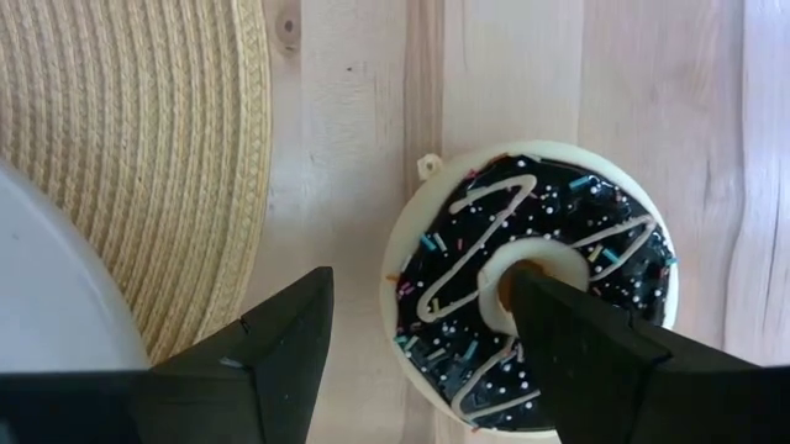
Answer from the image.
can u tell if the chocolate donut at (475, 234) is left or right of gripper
right
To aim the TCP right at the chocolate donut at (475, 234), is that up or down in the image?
up
